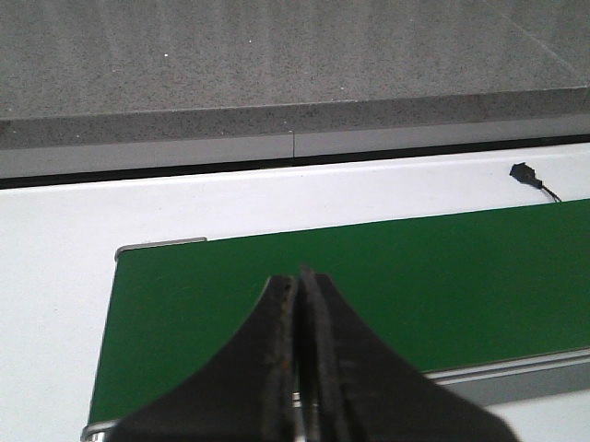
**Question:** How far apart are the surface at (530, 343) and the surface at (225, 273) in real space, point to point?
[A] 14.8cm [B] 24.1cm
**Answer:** [B]

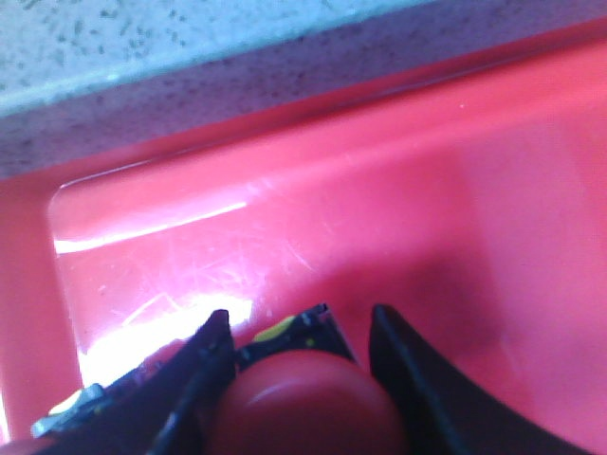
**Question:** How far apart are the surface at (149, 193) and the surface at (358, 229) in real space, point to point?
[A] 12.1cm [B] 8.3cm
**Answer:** [B]

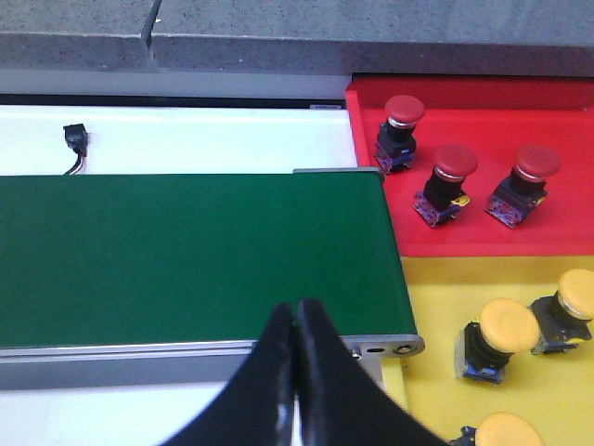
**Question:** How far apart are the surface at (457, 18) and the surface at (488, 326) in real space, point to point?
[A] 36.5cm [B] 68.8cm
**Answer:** [A]

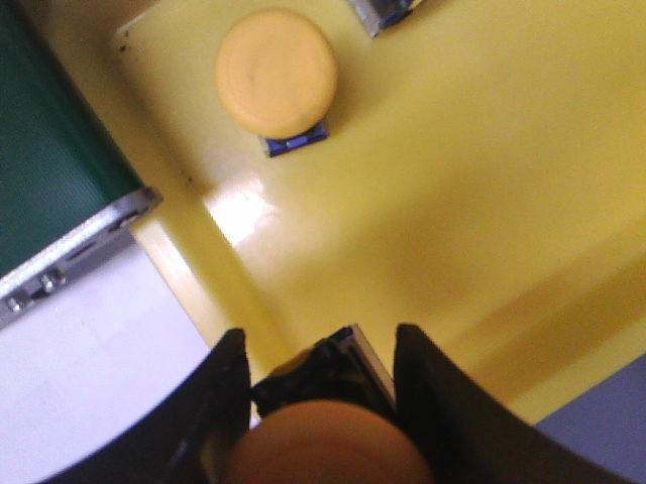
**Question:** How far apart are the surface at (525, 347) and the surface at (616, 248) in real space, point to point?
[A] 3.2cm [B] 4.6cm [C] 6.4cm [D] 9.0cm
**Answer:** [C]

